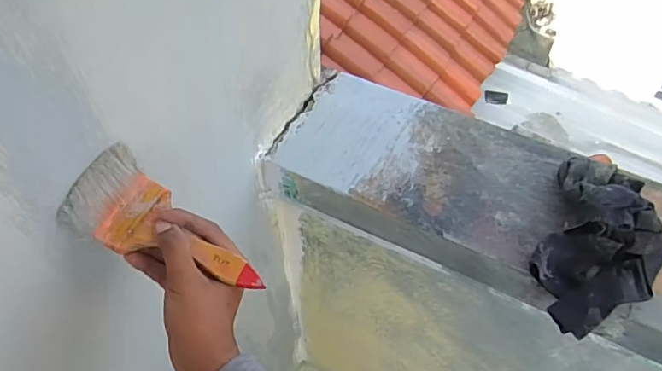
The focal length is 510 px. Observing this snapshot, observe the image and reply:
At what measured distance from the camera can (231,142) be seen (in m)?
0.635

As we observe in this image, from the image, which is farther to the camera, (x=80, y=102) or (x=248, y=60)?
(x=248, y=60)

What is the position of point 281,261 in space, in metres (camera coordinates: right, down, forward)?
(-0.093, 0.142, 0.949)

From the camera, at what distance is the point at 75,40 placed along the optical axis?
0.365m

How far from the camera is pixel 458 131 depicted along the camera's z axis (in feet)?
2.434

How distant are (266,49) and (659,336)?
0.554m

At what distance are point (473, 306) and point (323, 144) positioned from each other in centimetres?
34.2

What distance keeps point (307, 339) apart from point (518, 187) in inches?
31.31

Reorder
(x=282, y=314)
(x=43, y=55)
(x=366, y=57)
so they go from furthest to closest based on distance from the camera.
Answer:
1. (x=366, y=57)
2. (x=282, y=314)
3. (x=43, y=55)

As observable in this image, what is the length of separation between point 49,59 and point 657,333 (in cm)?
63.9

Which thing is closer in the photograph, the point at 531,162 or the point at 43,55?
the point at 43,55

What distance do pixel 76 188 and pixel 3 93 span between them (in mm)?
105

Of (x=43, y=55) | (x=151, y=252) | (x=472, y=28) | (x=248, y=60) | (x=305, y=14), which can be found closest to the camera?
(x=43, y=55)

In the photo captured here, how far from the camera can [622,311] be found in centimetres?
57.8

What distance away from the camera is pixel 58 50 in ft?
1.153

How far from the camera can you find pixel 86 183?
0.416 m

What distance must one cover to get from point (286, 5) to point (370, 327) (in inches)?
26.46

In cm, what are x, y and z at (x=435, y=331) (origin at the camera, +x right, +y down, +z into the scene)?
(18.7, 26.2, 90.8)

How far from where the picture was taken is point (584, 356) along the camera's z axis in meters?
0.744

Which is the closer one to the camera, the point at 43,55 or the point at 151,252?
the point at 43,55

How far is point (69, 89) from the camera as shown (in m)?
0.370

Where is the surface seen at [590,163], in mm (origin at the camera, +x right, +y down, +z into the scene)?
(326, -28, 639)

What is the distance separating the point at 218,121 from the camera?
0.596 metres
